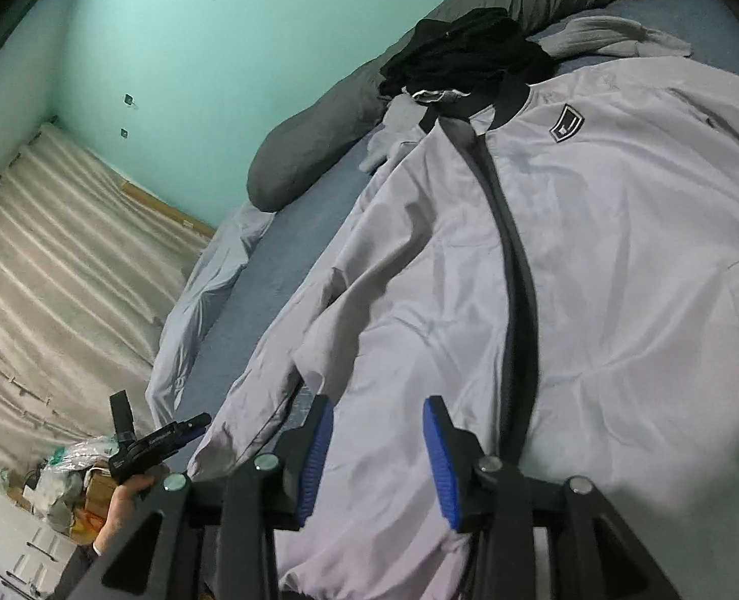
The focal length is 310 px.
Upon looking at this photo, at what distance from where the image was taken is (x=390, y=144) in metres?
0.460

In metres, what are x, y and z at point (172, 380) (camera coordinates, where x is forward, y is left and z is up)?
(0.844, 0.644, -0.246)

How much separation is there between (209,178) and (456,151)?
1.520 metres

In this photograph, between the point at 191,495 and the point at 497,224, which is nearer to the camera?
the point at 191,495

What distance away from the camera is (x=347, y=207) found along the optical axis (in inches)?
23.43

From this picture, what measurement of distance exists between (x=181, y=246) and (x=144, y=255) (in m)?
0.242

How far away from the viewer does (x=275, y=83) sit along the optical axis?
0.948m

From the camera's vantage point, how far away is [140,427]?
116.8 cm

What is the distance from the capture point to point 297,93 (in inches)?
38.17

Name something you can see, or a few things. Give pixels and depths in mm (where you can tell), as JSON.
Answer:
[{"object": "black garment", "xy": [465, 48]}, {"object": "light grey jacket", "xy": [607, 261], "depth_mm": 140}]

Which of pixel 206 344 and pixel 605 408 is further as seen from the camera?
pixel 206 344

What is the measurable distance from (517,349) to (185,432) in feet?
1.383

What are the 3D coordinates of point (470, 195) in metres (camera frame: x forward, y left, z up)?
(0.261, -0.090, 0.096)

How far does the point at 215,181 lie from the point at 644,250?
169.3 centimetres

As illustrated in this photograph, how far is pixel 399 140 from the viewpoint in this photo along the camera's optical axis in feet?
1.368

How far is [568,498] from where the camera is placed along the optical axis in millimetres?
58

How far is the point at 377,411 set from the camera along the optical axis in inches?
8.42

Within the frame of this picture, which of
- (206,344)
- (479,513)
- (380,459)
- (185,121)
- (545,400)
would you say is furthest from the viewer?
(185,121)
